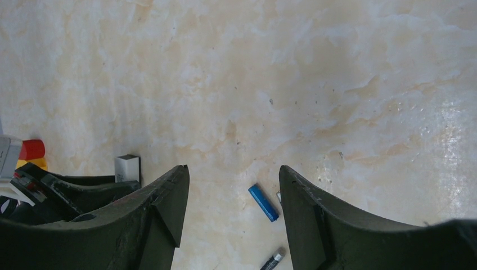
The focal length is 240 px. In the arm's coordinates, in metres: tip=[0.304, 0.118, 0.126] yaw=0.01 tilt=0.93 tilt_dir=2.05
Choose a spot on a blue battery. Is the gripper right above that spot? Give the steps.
Blue battery: at (257, 194)
Where the gripper would land: (290, 150)
Error right in the image ≈ -0.034 m
Error up in the image ≈ -0.050 m
Image right, in the arm's axes = (cos(yaw), sin(yaw)) = (cos(0.01), sin(0.01)) = (1.000, 0.010)
Image up, in the arm's axes = (-sin(yaw), cos(yaw)) = (-0.010, 1.000)
Move = error right × image right + error up × image up = -0.034 × (1.000, 0.010) + (-0.050) × (-0.010, 1.000) = (-0.034, -0.050) m
Target = tip + move = (0.304, 0.118) + (-0.034, -0.050) = (0.270, 0.068) m
Distance to move = √((-0.034)² + (-0.050)²) = 0.060 m
Lined up (within 0.02 m)? 0.060 ≥ 0.02, so no
